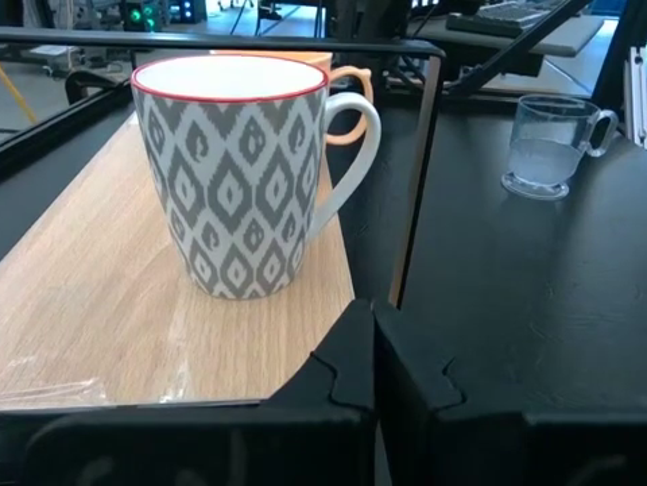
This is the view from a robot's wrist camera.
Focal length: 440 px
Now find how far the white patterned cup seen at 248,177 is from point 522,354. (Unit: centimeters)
19.8
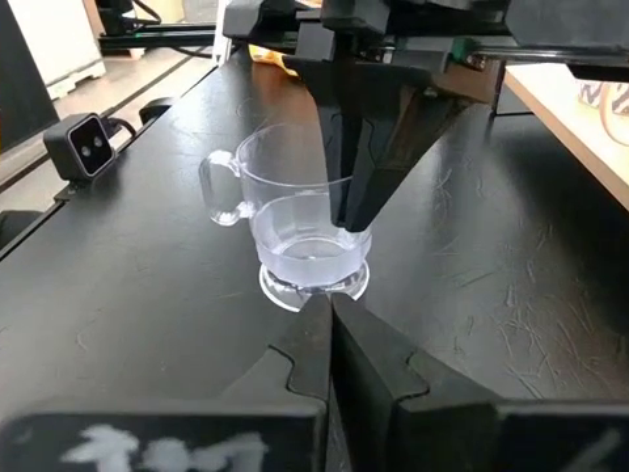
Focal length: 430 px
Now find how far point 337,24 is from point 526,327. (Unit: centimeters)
17.2
